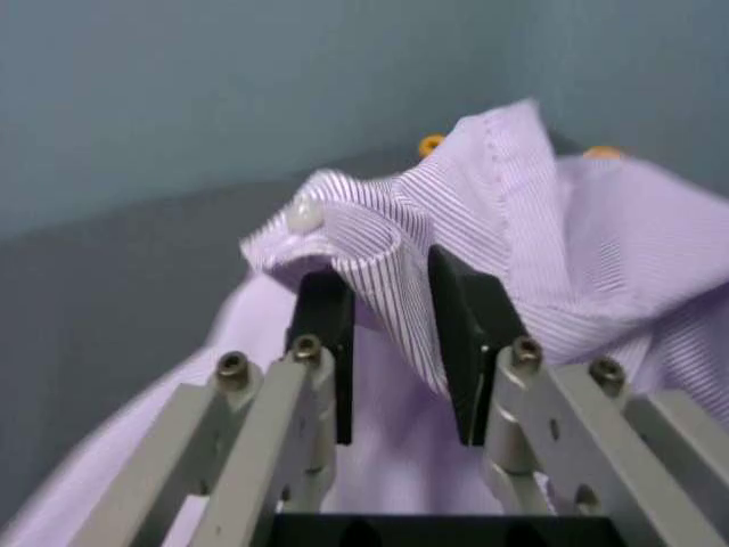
> Any shirt in view? Reply YES or NO.
YES.
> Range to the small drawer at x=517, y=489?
No small drawer in view, so I can't say.
